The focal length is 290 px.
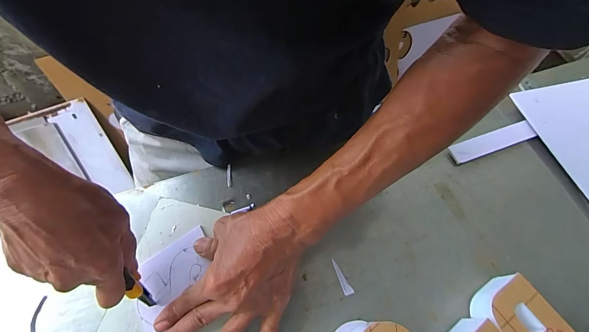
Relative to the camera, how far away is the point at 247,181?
380 millimetres

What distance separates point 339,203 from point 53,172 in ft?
0.714

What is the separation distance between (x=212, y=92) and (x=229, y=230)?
12.8 cm

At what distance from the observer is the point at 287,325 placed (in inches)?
12.31

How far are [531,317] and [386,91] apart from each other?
0.288 m

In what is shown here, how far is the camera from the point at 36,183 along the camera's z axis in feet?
0.656

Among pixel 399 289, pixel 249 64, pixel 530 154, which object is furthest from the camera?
pixel 530 154

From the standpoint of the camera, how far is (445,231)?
14.29 inches

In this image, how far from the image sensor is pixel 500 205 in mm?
392

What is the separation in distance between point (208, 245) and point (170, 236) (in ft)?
0.168

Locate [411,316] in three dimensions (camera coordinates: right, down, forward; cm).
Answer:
(13.0, 16.6, 32.4)

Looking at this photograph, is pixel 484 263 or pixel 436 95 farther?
pixel 484 263

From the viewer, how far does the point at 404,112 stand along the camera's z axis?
23.7 centimetres

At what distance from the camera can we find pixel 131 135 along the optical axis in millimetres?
437

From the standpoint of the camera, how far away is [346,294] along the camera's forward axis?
32.6 cm

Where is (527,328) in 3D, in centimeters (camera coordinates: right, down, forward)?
(22.6, 15.8, 28.4)

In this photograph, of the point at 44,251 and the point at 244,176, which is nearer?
the point at 44,251

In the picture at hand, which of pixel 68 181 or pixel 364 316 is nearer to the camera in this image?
pixel 68 181

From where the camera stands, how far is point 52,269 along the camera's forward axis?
0.726 feet

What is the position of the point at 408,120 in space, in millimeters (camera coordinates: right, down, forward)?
(91, -36, 233)

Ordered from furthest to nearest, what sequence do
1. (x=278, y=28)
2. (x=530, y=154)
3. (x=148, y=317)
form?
(x=530, y=154), (x=148, y=317), (x=278, y=28)

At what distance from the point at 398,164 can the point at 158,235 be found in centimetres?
27.5

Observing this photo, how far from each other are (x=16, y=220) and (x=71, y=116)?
0.901 m
